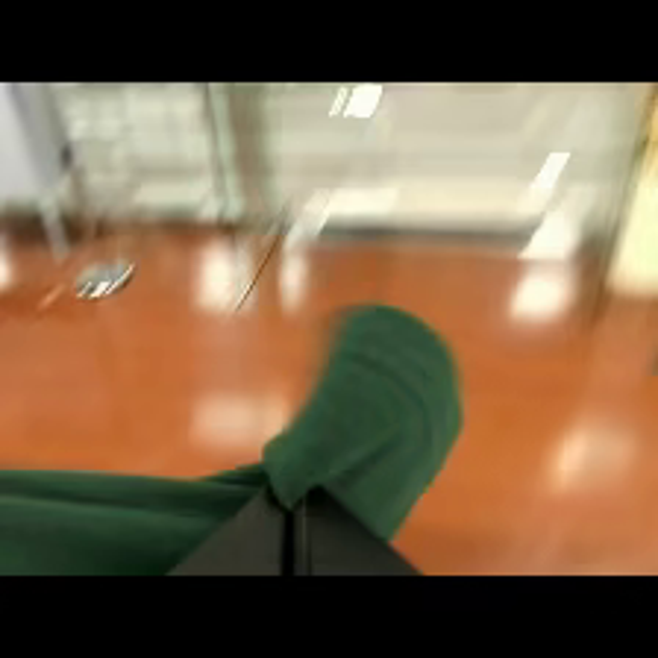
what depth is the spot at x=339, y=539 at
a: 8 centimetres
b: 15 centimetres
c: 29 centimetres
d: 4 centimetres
b
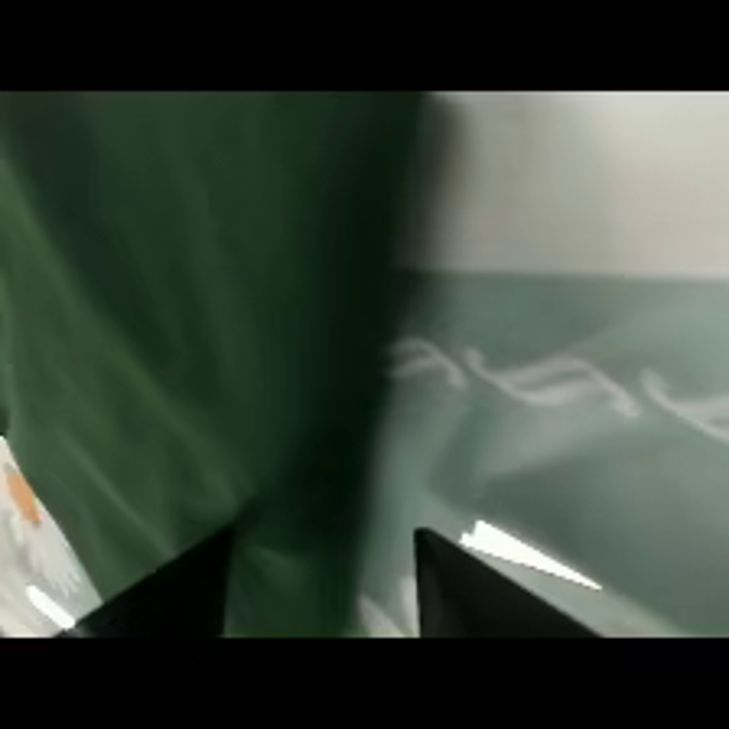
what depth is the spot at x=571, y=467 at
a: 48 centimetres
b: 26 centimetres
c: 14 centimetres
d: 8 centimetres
c
